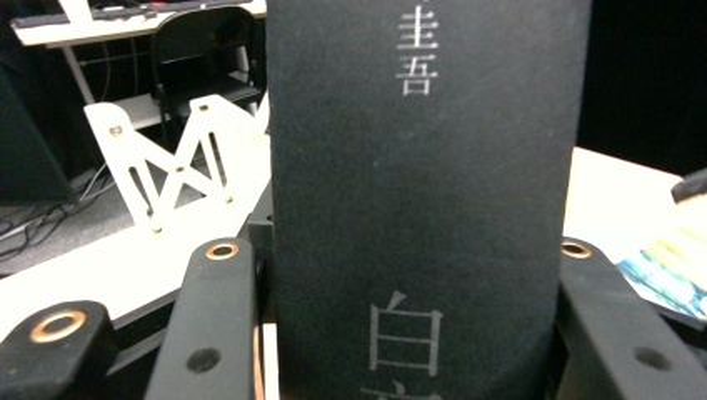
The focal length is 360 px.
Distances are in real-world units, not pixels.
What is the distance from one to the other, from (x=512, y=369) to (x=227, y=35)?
1.725 meters

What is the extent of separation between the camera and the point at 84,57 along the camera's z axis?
1556mm

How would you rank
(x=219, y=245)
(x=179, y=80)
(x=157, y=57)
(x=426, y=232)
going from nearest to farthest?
(x=426, y=232)
(x=219, y=245)
(x=157, y=57)
(x=179, y=80)

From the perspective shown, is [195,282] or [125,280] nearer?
[195,282]

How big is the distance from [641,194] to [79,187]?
2104mm

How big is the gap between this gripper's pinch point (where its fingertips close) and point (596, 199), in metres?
0.428

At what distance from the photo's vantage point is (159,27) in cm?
125.0

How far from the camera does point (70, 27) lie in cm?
120.5

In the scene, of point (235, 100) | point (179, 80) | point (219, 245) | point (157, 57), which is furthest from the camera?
point (179, 80)

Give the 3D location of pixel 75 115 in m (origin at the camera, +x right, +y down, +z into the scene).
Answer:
(-1.199, -0.363, 1.555)

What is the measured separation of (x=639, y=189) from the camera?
447 millimetres

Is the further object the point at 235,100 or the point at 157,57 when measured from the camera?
the point at 235,100

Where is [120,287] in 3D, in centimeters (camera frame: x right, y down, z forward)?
(-22.1, 8.5, 34.4)

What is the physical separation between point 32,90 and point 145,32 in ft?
1.725

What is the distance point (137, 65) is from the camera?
69.10 inches

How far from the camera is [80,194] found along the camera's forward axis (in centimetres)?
170.2

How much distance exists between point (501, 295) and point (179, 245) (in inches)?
15.63

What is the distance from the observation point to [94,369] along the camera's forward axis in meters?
0.056

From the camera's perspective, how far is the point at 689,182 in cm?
36.3

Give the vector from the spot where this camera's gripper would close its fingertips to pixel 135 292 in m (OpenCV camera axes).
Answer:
(-0.214, 0.081, 0.225)

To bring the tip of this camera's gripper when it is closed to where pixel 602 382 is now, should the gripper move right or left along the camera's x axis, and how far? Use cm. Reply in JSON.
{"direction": "right", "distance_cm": 2.5}

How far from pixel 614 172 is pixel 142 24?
1.484 meters

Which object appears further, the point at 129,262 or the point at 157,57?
the point at 157,57

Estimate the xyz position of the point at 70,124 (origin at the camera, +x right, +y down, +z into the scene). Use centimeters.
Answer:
(-121.7, -32.6, 155.0)

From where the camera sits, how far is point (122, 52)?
1680 mm

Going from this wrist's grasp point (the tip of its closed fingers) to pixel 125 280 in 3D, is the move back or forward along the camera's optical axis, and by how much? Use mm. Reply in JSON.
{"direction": "forward", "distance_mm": 238}
